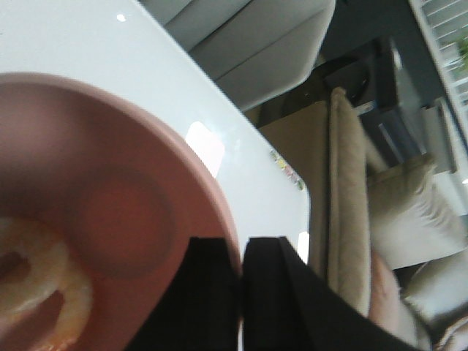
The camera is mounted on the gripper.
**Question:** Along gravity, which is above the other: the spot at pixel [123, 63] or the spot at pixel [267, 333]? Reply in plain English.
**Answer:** Of the spot at pixel [123, 63] and the spot at pixel [267, 333], the spot at pixel [267, 333] is higher.

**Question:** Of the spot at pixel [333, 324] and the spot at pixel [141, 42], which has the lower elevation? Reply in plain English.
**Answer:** The one that's lower is the spot at pixel [141, 42].

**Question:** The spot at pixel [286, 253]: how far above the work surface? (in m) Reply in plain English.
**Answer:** The spot at pixel [286, 253] is 0.318 metres above the work surface.

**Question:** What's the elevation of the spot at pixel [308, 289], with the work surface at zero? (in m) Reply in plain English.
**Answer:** Measured up from the work surface, the spot at pixel [308, 289] is at 0.329 metres.

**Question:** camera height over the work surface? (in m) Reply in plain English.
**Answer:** The lens's height over the work surface is 0.368 metres.

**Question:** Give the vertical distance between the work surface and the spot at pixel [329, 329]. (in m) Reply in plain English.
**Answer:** The spot at pixel [329, 329] is 0.336 metres above the work surface.

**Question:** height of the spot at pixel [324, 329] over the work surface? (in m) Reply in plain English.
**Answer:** The spot at pixel [324, 329] is 0.335 metres above the work surface.

